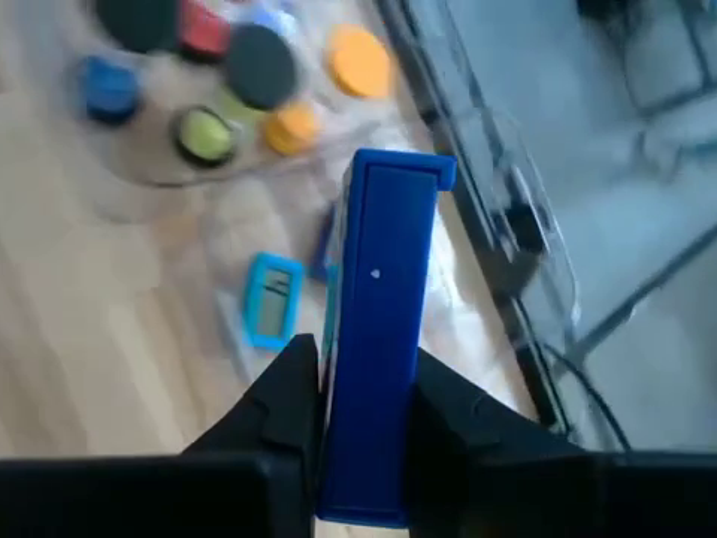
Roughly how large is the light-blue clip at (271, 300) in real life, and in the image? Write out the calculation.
Real span ~ 6.4 cm
Edges: (263, 348), (279, 256)
Apparent span = sqrt((279 - 263)**2 + (348 - 256)**2) = 93 px
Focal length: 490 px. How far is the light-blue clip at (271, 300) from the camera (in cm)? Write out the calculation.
Distance from the camera = focal length * real span / apparent span = 490 * 6.4 / 93 = 33.7 cm
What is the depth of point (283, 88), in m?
0.255
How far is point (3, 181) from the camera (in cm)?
27.1
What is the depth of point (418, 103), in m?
0.449
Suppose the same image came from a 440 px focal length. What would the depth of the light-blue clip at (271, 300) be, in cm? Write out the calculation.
Distance from the camera = focal length * real span / apparent span = 440 * 6.4 / 93 = 30.3 cm
